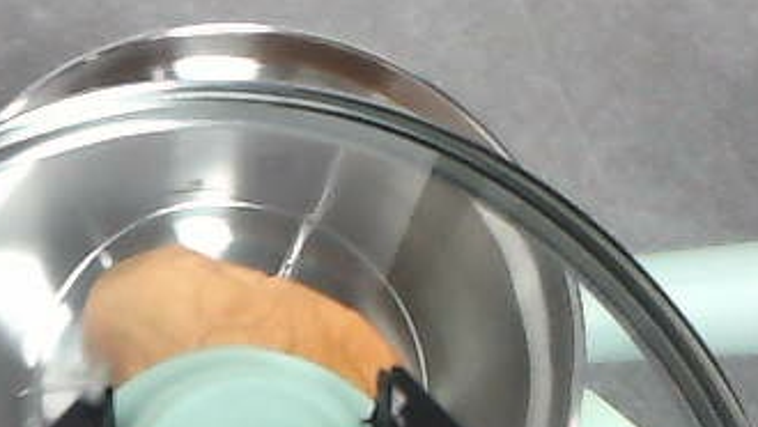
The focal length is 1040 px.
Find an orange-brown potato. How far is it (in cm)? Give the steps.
Location: (219, 301)
Endpoints: (83, 312), (370, 322)
Size in pixels = √((370 - 83)² + (322 - 312)²) = 287 px
Real size ≈ 5.4 cm
Depth = focal length · real size / size in pixels = 1040 · 5.4 / 287 = 19.6 cm
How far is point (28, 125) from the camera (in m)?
0.170
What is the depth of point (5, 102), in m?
0.428
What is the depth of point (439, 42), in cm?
47.3
